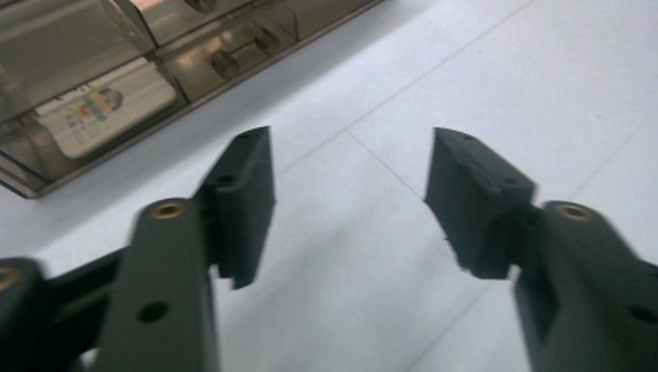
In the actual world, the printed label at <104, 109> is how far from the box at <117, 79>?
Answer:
0.015 metres.
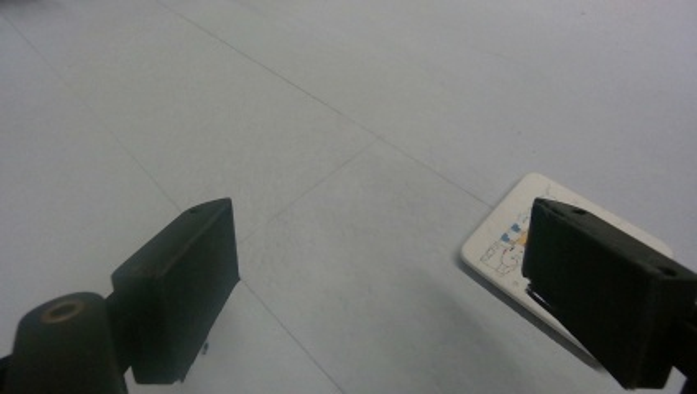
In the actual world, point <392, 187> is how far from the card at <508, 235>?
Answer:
0.051 metres.
